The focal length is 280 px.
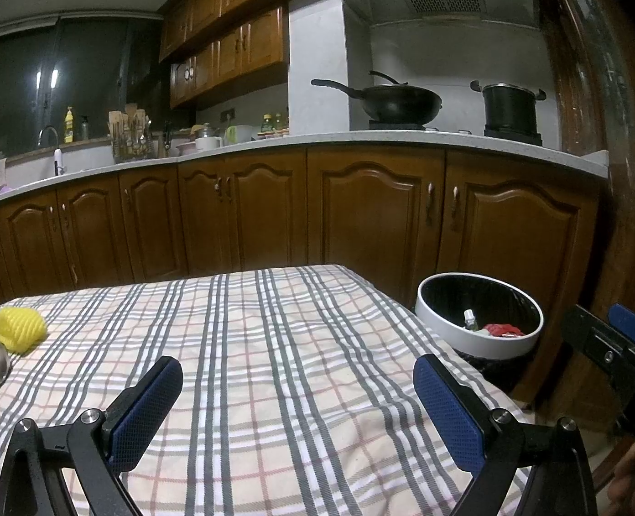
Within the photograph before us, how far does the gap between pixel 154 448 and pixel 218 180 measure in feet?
3.870

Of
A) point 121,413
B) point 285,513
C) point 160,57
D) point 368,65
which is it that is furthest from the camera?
point 160,57

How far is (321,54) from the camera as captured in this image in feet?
3.385

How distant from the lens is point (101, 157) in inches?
50.94

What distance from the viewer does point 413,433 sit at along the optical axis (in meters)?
0.178

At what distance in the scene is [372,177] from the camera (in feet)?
2.553

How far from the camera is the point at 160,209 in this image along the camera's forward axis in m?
1.325

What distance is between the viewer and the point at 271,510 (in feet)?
0.389

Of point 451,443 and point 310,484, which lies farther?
point 310,484

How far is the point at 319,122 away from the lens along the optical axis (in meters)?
1.151

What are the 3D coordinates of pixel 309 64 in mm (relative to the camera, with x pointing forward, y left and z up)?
(1082, 18, 901)

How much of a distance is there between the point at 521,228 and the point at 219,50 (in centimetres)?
179.1

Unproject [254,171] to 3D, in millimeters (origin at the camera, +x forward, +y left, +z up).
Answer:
(1035, 239, 336)

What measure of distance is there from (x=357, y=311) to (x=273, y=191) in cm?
74.2

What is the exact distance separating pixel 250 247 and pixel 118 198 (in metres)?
0.741

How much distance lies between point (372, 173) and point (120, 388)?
765 millimetres

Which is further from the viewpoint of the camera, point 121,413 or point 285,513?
point 285,513

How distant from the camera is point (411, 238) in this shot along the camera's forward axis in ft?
2.491

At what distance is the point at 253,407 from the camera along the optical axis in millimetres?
211

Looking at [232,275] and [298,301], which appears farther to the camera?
[232,275]

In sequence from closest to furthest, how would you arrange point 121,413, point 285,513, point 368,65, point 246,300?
1. point 121,413
2. point 285,513
3. point 246,300
4. point 368,65

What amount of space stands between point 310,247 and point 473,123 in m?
0.912

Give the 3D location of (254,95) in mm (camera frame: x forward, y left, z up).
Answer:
(1617, 394, 1090)
